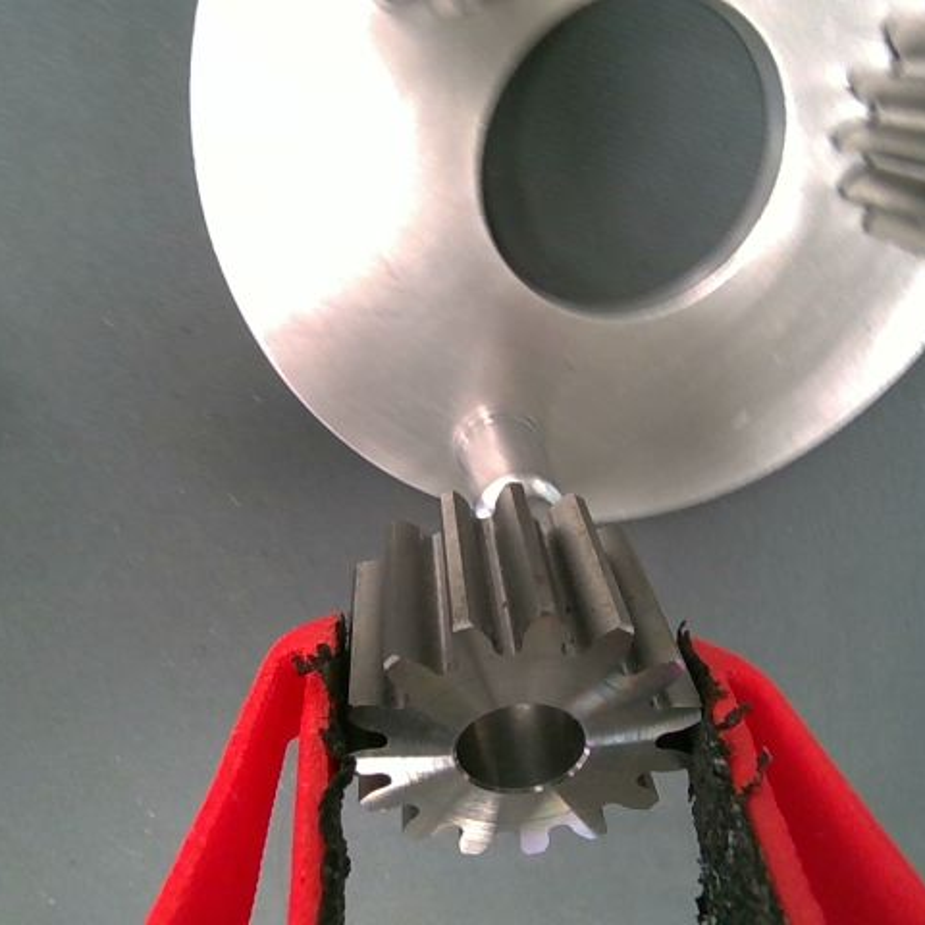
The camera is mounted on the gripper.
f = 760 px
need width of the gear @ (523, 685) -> 3.6cm, roughly.
